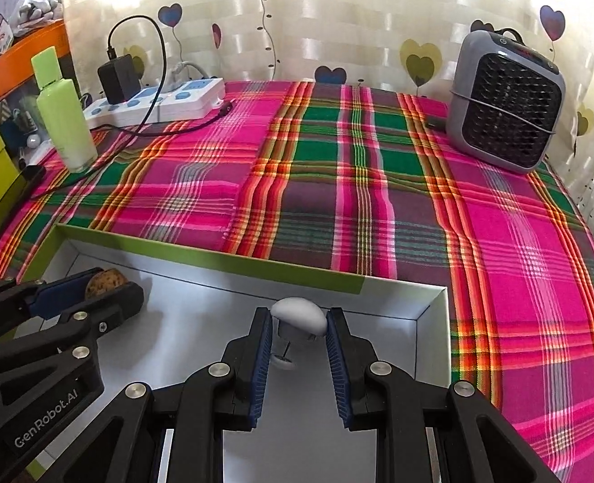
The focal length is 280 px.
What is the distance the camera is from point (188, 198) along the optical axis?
7.75 inches

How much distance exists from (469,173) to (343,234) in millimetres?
151

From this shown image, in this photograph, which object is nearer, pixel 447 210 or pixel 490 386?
pixel 490 386

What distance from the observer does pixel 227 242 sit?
17.0cm

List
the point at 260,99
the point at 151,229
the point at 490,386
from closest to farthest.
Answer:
the point at 490,386 → the point at 151,229 → the point at 260,99

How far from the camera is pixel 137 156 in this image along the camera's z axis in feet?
0.790

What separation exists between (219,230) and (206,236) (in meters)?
0.010

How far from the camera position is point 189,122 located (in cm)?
27.9

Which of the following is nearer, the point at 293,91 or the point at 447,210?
the point at 447,210

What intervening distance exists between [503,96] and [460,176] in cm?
9.0

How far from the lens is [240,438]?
0.100 m

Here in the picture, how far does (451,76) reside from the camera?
1.005ft

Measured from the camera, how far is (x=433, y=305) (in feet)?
0.369

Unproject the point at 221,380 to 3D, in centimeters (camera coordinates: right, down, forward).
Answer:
(-2.2, 4.1, 7.2)

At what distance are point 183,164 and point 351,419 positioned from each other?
0.228m

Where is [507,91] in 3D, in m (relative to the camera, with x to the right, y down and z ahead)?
(0.183, -0.132, 0.163)

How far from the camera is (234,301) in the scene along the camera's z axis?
0.471 feet

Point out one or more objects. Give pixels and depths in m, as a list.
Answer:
- walnut [106, 283]: 0.123 m
- grey fan heater [507, 106]: 0.173 m
- curtain [343, 11]: 0.277 m
